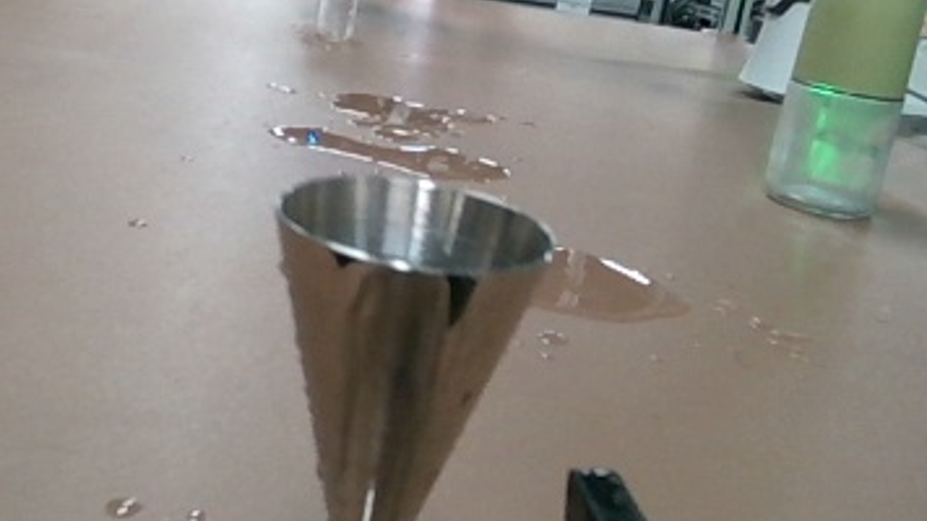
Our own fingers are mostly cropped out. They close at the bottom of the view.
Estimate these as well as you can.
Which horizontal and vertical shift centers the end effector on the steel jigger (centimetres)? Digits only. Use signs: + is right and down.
[2.2, -4.3]
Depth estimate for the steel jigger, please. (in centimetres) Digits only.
15.0
